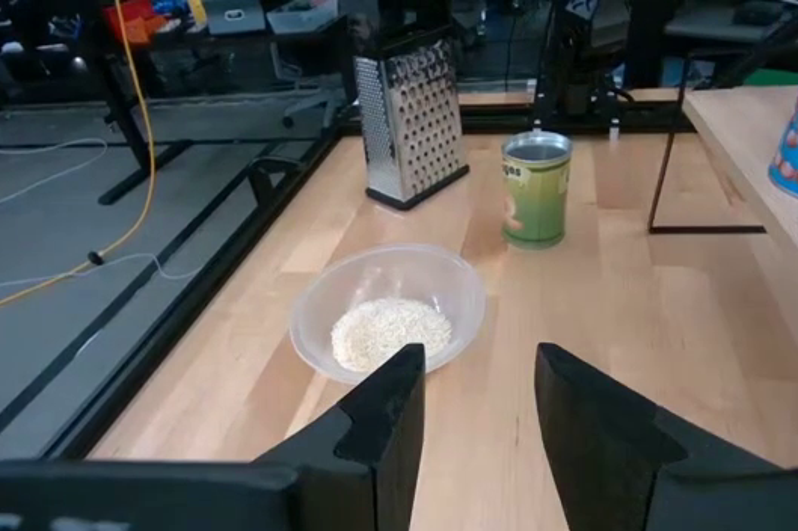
- Actual length of the can at x=537, y=151, please.
- Around 0.117 m
- 0.029 m of clearance, enough for the can at x=537, y=151? Yes or no?
- No
- What does the metal grater measure across?
- Around 0.121 m
- Camera distance of the can at x=537, y=151?
- Around 0.484 m
- distance the metal grater at x=406, y=82 and the bowl at x=406, y=270
- Around 0.218 m
